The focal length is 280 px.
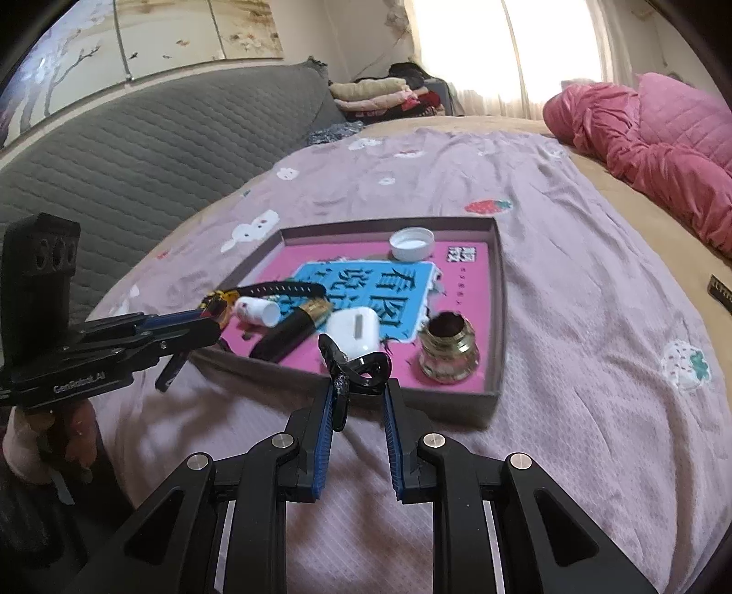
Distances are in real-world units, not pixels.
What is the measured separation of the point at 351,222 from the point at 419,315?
181 millimetres

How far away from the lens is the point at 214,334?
0.537ft

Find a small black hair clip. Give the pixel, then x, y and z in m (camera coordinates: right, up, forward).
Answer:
(354,368), at (-0.003, -0.024, 0.123)

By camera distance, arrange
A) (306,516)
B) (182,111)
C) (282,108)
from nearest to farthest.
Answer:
(306,516), (182,111), (282,108)

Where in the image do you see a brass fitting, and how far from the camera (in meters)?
(451,349), 0.170 meters

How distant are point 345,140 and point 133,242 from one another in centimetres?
86.2

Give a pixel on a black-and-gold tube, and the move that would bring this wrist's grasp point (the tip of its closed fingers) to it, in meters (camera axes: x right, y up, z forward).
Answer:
(293,331), offset (-0.059, 0.021, 0.107)

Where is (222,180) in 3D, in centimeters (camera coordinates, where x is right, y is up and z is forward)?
(-51.9, 49.8, 88.4)

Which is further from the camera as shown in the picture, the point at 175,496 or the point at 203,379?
the point at 203,379

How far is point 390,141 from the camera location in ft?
2.673

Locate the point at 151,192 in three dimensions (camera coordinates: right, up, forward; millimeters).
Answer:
(-648, 376, 637)

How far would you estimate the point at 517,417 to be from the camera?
154mm

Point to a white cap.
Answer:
(410, 243)

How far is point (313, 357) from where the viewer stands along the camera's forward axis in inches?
9.18

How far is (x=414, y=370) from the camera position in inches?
7.84

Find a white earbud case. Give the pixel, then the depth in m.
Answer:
(354,331), 0.214 m

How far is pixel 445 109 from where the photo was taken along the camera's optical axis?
6.464ft

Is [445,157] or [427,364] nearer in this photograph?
[427,364]

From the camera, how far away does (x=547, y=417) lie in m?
0.145

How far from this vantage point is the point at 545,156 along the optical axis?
48.7 centimetres

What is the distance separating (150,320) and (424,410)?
19.6 centimetres

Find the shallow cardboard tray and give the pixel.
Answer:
(499, 320)

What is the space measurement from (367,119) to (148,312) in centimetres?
185.4
